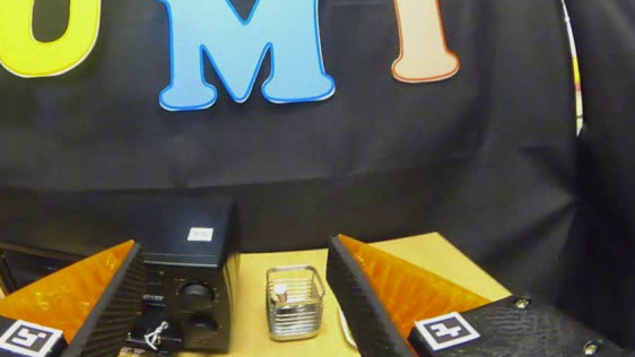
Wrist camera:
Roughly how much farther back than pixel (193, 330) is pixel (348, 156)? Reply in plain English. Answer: by 11.6 inches
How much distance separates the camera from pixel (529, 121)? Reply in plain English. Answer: About 29.2 inches.
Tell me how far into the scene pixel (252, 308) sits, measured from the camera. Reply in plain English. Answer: Somewhere near 21.9 inches.
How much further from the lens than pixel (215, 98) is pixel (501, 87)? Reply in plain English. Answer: By about 3.8 inches.
